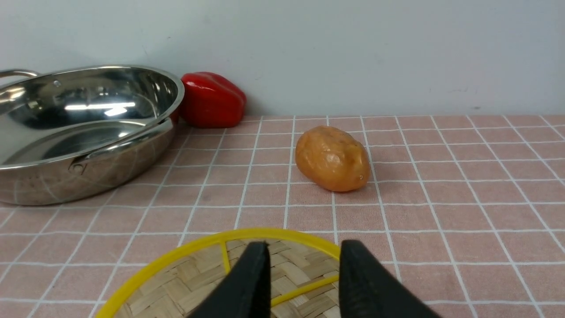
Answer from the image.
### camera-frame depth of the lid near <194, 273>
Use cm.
roughly 29.1cm

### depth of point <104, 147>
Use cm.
roughly 37.9cm

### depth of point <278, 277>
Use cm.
roughly 28.1cm

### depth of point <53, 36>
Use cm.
roughly 55.7cm

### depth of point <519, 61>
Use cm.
roughly 54.5cm

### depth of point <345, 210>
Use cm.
roughly 38.0cm

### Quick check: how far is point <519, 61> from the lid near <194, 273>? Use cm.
roughly 50.6cm

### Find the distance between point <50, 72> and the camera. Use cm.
roughly 53.9cm

